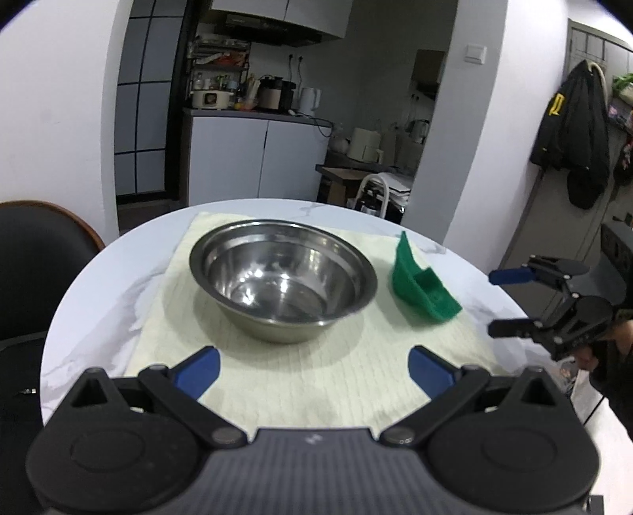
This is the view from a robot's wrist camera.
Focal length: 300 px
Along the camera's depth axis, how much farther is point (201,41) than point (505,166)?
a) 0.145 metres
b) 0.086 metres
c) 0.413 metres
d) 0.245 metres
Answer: d
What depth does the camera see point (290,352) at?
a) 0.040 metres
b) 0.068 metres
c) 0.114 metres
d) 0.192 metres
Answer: d
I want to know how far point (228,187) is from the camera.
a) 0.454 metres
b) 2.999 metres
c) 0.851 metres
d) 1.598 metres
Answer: d
